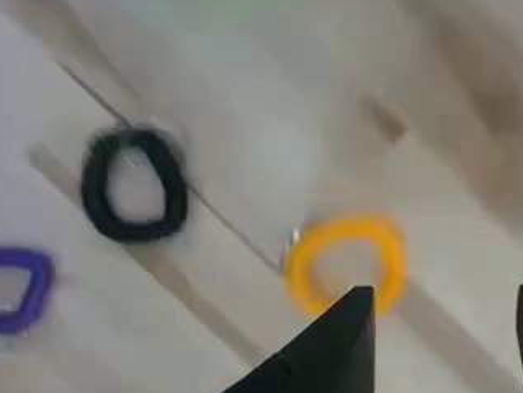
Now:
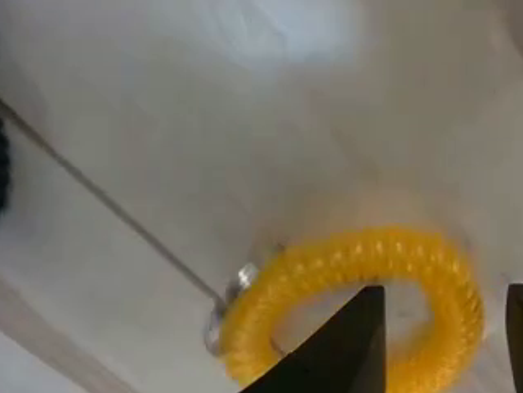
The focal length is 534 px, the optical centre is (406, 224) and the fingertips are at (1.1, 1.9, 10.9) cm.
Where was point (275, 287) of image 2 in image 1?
[308, 243]
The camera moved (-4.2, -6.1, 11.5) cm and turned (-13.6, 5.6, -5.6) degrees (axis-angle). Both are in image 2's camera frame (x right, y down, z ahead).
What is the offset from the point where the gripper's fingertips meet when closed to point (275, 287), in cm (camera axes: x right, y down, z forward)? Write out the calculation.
In image 1: (308, 243)
Lens distortion: small
Corrected for the turn = (308, 243) rotated by (13.6, -5.6, 5.6) degrees = (255, 101)
Parallax in y = 101 − 287 = -186 px
Pixels from centre = 101 − 224 = -123 px
Depth = (focal length × move down − pixels from centre × move ahead) / parallax = (534 × (-6.1) − (-123) × 11.5) / (-186) = (-3257.4 − (-1414.5)) / (-186) = -1842.9 / (-186) = 9.9 cm
Right of the camera = (x − centre x) × depth / focal length = (275 − 406) × 9.9 / 534 = -2.4 cm
Down from the camera = (y − centre y) × depth / focal length = (287 − 224) × 9.9 / 534 = 1.2 cm
From the fingertips = (right, down, depth) − fingertips = (-2.4, 1.2, 9.9) − (1.1, 1.9, 10.9) = (-3.5, -0.7, -1.0) cm
If I closed now, would that point be between the fingertips? maybe
